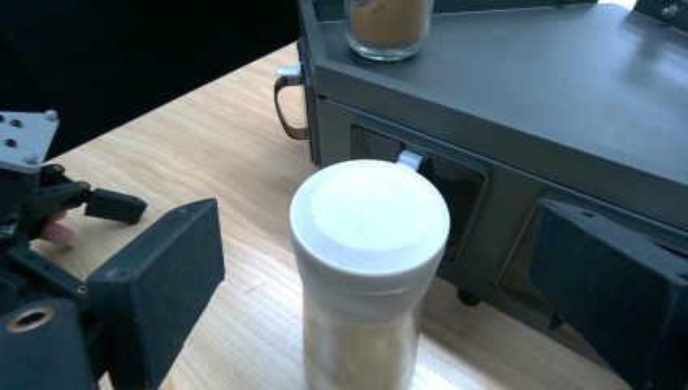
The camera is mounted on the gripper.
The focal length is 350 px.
Q1. What horizontal direction, left or right, takes the white lid to the dark grey tray stand @ <520, 90> in this picture?
A1. Right.

Q2. is the white lid narrow enough for a gripper opening of 0.03 meters?
A2. No.

Q3. Does sliding the dark grey tray stand @ <520, 90> across to the white lid bring it closer to the camera or take it farther from the camera?
A3. Closer.

Q4. Ignoring left and right, is the white lid up or down from the dark grey tray stand @ <520, 90> in the picture?
A4. Down.

